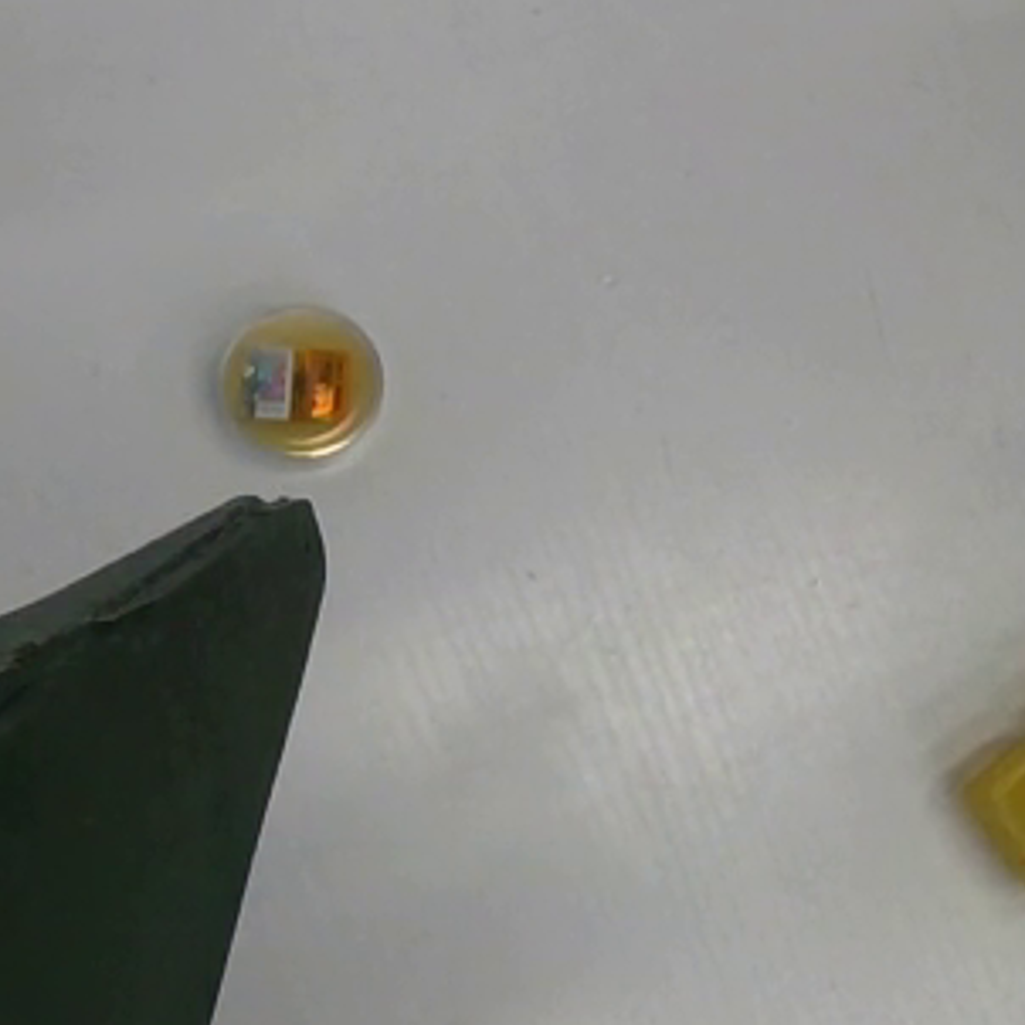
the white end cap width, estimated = White end cap not visible.
object width the small round cap = 3.8 cm.
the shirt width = Not visible.
